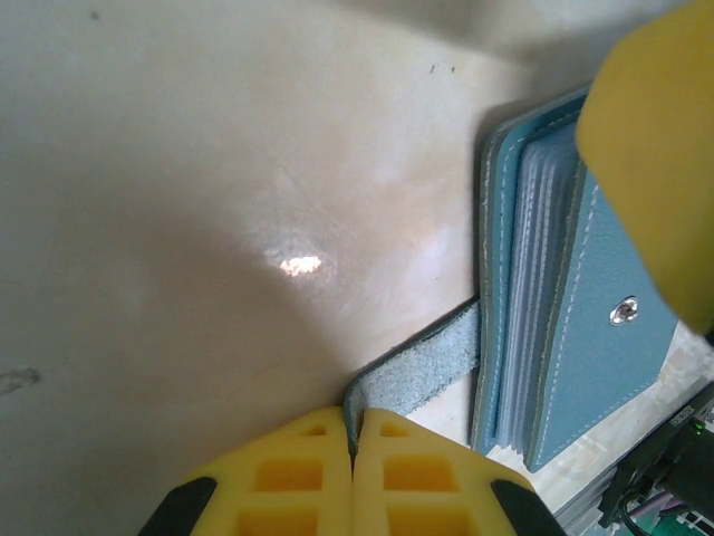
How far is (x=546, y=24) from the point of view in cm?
8.3

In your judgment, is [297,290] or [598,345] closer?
[297,290]

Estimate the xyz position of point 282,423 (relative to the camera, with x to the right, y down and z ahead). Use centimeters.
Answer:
(-1.3, 3.0, 8.5)

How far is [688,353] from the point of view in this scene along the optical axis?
0.292 metres

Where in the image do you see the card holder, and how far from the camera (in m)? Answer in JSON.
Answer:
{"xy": [591, 335], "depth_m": 0.105}

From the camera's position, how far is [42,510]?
0.063 m

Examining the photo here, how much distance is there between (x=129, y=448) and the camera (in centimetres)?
6.7

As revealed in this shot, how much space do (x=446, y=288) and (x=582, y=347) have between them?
38 millimetres

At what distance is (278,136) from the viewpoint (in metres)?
0.061

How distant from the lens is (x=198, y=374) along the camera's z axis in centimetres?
6.9

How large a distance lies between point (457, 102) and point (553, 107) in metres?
0.022

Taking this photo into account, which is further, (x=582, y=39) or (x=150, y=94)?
(x=582, y=39)

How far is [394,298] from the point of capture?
0.090 m

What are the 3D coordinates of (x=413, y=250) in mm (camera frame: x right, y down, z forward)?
(13, -4, 87)

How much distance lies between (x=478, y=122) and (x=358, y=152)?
28mm

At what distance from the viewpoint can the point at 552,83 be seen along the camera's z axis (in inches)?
3.61

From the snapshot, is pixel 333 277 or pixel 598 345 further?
pixel 598 345

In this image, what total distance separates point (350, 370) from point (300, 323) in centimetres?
2.0
